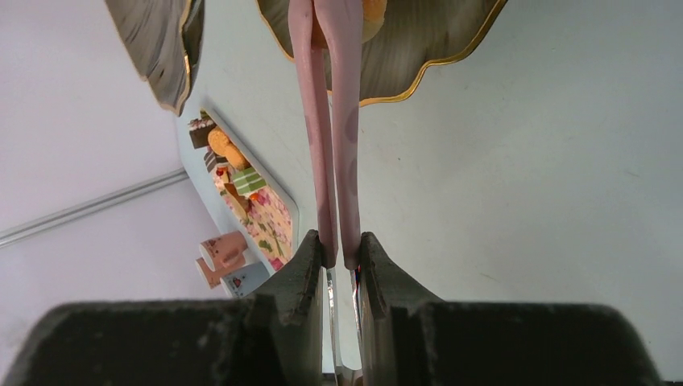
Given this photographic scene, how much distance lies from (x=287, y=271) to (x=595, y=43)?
15.9cm

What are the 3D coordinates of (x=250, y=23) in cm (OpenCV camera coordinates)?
(-10.2, -18.5, 37.5)

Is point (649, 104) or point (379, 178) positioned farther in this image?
point (379, 178)

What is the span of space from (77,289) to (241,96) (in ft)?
2.60

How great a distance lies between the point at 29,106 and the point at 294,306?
2.672ft

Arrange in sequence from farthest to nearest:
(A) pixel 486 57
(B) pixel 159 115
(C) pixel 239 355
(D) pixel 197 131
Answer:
(B) pixel 159 115, (D) pixel 197 131, (A) pixel 486 57, (C) pixel 239 355

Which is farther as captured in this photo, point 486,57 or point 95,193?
point 95,193

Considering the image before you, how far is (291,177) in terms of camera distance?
449 mm

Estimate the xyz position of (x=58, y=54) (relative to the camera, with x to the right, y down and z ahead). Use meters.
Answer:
(-0.482, -0.235, 0.577)

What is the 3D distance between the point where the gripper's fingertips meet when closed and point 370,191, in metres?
0.17

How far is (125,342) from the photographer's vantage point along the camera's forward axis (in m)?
0.03

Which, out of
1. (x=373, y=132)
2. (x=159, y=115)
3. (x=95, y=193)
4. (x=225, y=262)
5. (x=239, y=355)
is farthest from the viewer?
(x=95, y=193)

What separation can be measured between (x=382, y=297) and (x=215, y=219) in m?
0.98

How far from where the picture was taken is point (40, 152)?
725 mm

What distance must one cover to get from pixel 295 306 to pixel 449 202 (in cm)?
20.1

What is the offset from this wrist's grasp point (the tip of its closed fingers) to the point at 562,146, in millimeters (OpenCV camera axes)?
(111, -42, 24)

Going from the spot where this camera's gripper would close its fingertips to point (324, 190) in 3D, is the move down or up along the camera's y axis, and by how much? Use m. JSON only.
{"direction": "up", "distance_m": 0.019}

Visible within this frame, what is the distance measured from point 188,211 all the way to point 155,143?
9.65 inches

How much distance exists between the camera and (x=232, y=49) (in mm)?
438

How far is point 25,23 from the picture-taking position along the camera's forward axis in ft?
1.69

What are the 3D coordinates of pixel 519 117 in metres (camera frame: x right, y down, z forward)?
(0.094, -0.041, 0.185)

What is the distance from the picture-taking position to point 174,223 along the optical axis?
1045 mm

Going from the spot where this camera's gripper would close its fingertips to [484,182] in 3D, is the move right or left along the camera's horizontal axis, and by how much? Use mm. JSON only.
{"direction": "right", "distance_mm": 90}

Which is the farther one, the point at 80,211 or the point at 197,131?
the point at 80,211

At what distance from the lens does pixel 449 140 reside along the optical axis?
228 mm

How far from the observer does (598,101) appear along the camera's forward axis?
0.507 ft

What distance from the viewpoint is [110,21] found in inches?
22.86
